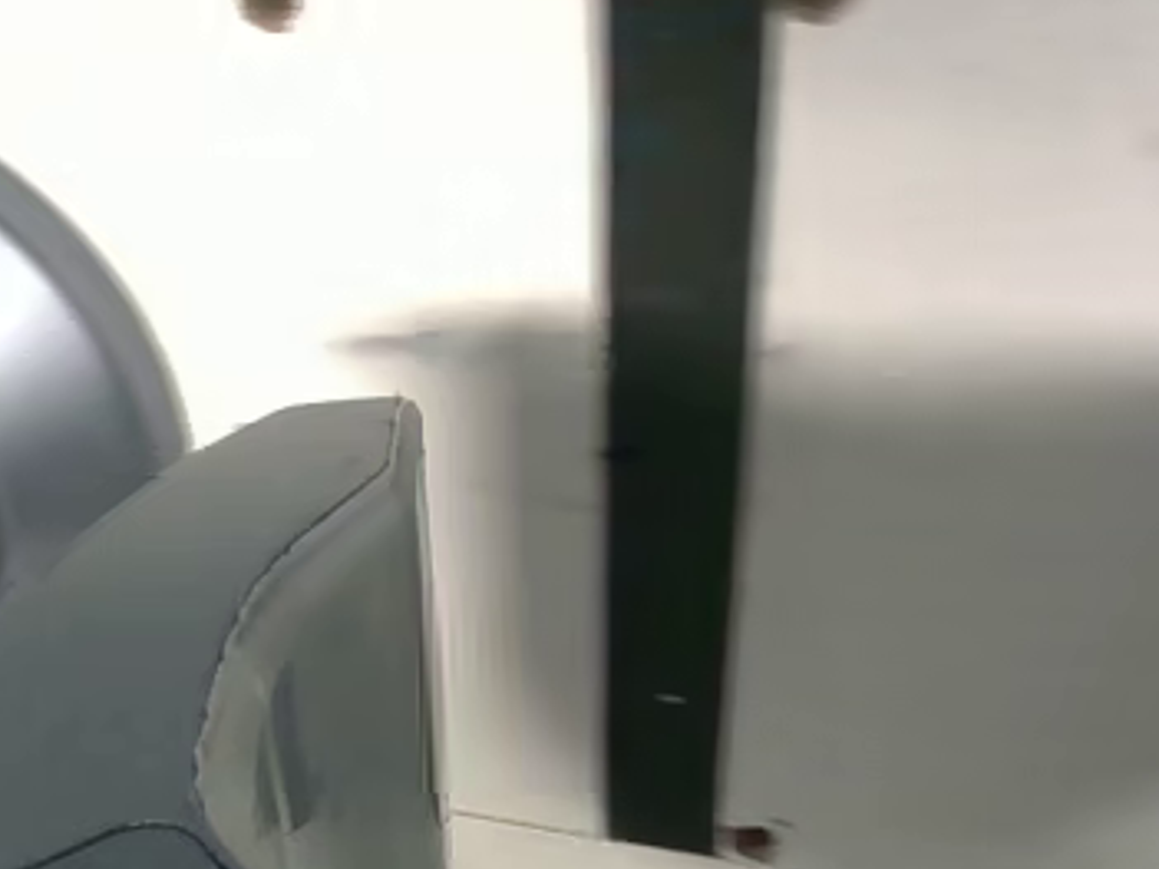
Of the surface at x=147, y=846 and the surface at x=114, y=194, the surface at x=114, y=194 is lower.
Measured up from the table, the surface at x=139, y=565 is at 8.8 cm.
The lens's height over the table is 15.4 cm.
